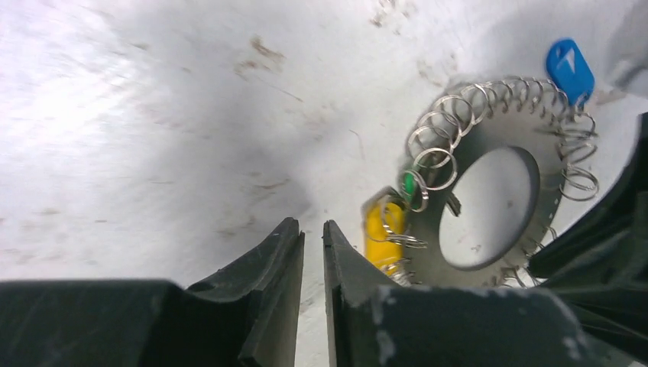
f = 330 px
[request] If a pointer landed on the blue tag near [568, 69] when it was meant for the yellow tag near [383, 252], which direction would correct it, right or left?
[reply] Left
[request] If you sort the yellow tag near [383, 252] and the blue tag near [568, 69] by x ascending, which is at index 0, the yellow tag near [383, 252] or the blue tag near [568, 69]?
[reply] The yellow tag
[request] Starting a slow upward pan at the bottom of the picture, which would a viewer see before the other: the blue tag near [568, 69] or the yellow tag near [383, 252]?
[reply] The yellow tag
